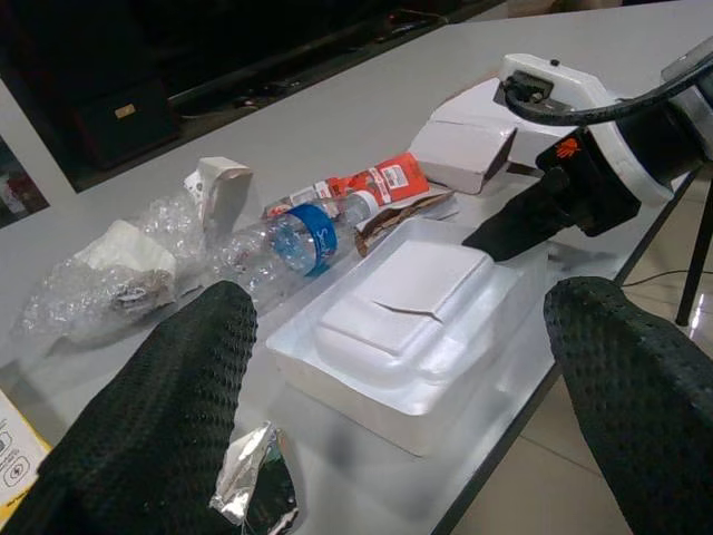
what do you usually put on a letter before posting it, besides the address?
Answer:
A postage stamp
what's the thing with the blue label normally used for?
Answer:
Holding water or another drink
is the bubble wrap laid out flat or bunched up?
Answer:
It's bunched up in a loose heap.
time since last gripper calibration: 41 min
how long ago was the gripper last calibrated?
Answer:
It was last calibrated 41 minutes ago.
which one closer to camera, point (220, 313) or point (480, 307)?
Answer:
point (220, 313)
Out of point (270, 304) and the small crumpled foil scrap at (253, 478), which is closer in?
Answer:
the small crumpled foil scrap at (253, 478)
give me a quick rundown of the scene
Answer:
A light-coloured table has a bunch of packaging waste on it, including bubble wrap, a clear plastic bottle, white trays, torn cardboard and a piece of foil. Another robot arm with a dark gripper is reaching in from the right. Two dark textured gripper fingers are in the foreground.
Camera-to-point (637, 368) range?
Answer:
around 68 millimetres
